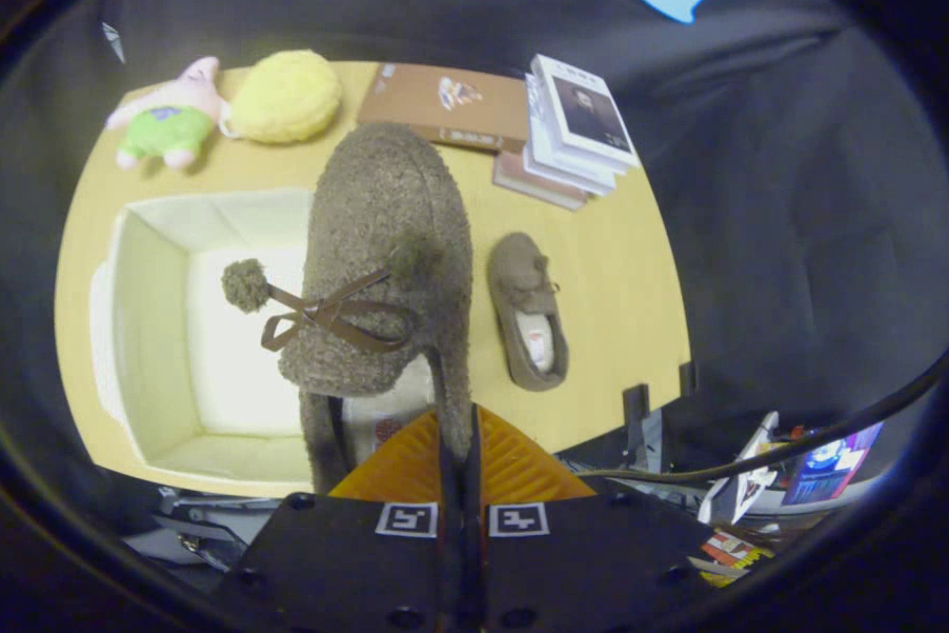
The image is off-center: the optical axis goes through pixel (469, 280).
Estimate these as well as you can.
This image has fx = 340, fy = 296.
<question>how far is the brown knitted shoe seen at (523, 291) from the camera along each axis (x right, y down, z forward)? give three numbers in cm.</question>
<answer>(6.5, 1.5, 40.6)</answer>
<question>Locate the yellow plush toy in 3D relative to the camera. Output x, y, z in cm, where the axes are x right, y down, z forward.</question>
<answer>(-23.9, -25.8, 34.8)</answer>
